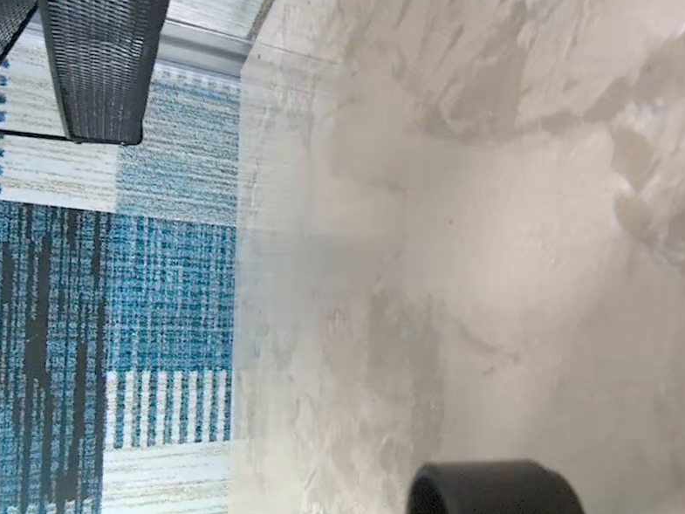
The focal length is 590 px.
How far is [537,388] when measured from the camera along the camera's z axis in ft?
0.467

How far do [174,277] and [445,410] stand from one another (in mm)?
508

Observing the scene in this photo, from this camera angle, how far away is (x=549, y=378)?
13.9 cm

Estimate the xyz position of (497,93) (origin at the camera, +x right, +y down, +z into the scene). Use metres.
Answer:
(0.046, -0.045, 0.172)

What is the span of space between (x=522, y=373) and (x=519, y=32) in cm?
8.9

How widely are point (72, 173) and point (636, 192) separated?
0.610m

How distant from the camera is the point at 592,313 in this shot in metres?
0.125

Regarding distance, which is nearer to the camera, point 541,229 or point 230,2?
point 541,229

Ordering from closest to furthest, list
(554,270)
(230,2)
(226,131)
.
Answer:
(554,270), (230,2), (226,131)

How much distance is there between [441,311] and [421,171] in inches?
2.01

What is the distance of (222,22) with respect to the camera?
1.982 feet

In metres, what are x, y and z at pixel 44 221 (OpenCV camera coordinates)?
(-0.255, -0.026, 0.635)

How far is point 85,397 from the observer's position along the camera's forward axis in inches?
24.69

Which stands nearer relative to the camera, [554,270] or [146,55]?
[554,270]

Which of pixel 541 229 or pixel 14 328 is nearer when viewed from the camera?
pixel 541 229

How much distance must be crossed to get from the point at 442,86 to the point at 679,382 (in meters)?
0.135

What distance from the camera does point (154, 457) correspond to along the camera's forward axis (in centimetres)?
63.8

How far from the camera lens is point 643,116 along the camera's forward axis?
11.5 centimetres

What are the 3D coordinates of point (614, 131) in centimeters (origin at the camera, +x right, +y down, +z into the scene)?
(6.0, -2.7, 12.3)

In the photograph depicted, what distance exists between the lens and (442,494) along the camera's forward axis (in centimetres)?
8.4

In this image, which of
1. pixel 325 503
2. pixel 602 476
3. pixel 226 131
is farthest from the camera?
pixel 226 131

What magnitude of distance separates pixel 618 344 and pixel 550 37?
0.078 meters

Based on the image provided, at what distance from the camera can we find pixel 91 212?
0.647 meters
